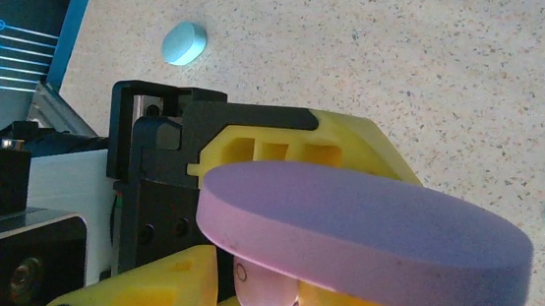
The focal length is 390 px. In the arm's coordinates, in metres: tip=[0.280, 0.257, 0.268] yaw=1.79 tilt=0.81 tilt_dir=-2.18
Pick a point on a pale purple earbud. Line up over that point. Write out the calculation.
Pale purple earbud: pixel (270, 294)
Where the gripper would land: (260, 262)
Error right in the picture ≈ 0.002 m
Error up in the picture ≈ -0.008 m
Picture right, in the arm's axes = (cos(yaw), sin(yaw)) = (cos(1.79), sin(1.79)) = (-0.217, 0.976)
Picture up, in the arm's axes = (-sin(yaw), cos(yaw)) = (-0.976, -0.217)
Move = error right × picture right + error up × picture up = 0.002 × (-0.217, 0.976) + (-0.008) × (-0.976, -0.217) = (0.007, 0.004) m
Target = tip + move = (0.280, 0.257) + (0.007, 0.004) = (0.287, 0.261) m
Distance to move = √(0.007² + 0.004²) = 0.008 m
Lined up before moving (within 0.02 m)? 0.008 < 0.02, so yes
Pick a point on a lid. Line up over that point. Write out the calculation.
Lid: pixel (367, 236)
Where the gripper would land: (260, 262)
Error right in the picture ≈ 0.036 m
Error up in the picture ≈ 0.014 m
Picture right, in the arm's axes = (cos(yaw), sin(yaw)) = (cos(1.79), sin(1.79)) = (-0.217, 0.976)
Picture up, in the arm's axes = (-sin(yaw), cos(yaw)) = (-0.976, -0.217)
Move = error right × picture right + error up × picture up = 0.036 × (-0.217, 0.976) + 0.014 × (-0.976, -0.217) = (-0.021, 0.032) m
Target = tip + move = (0.280, 0.257) + (-0.021, 0.032) = (0.259, 0.289) m
Distance to move = √((-0.021)² + 0.032²) = 0.038 m
Lined up before moving (within 0.02 m)? 0.038 ≥ 0.02, so no
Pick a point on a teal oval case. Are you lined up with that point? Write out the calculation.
Teal oval case: pixel (183, 43)
Where the gripper would land: (260, 262)
Error right in the picture ≈ -0.264 m
Error up in the picture ≈ 0.162 m
Picture right, in the arm's axes = (cos(yaw), sin(yaw)) = (cos(1.79), sin(1.79)) = (-0.217, 0.976)
Picture up, in the arm's axes = (-sin(yaw), cos(yaw)) = (-0.976, -0.217)
Move = error right × picture right + error up × picture up = -0.264 × (-0.217, 0.976) + 0.162 × (-0.976, -0.217) = (-0.101, -0.293) m
Target = tip + move = (0.280, 0.257) + (-0.101, -0.293) = (0.179, -0.036) m
Distance to move = √((-0.101)² + (-0.293)²) = 0.310 m
Lined up (within 0.02 m)? 0.310 ≥ 0.02, so no
